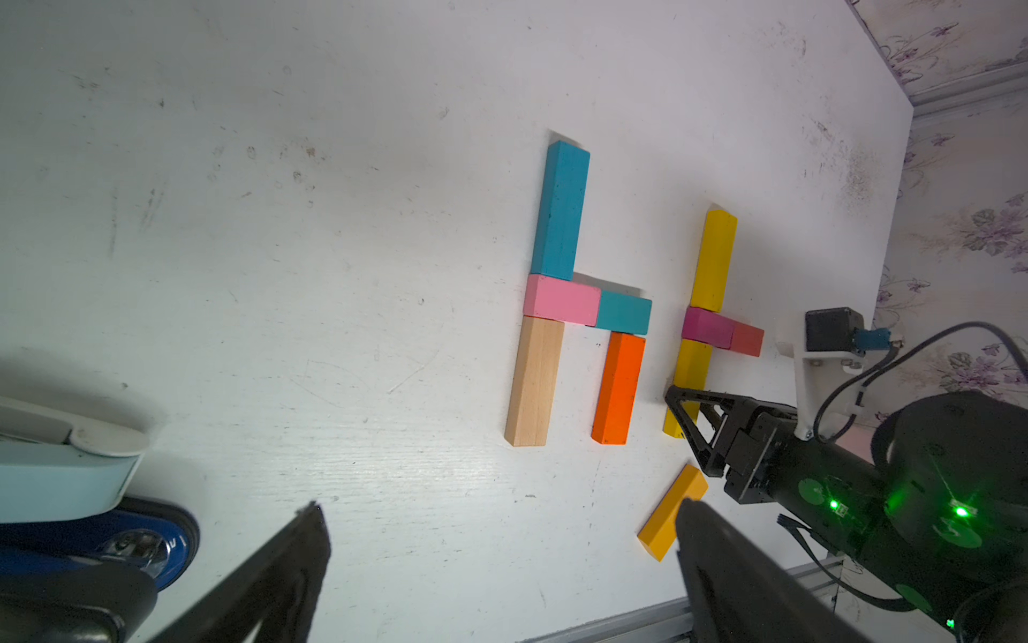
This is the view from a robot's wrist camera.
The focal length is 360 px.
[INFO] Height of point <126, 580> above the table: 43 mm.
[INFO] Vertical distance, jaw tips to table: 152 mm.
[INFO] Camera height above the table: 230 mm.
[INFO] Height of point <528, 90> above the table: 0 mm.
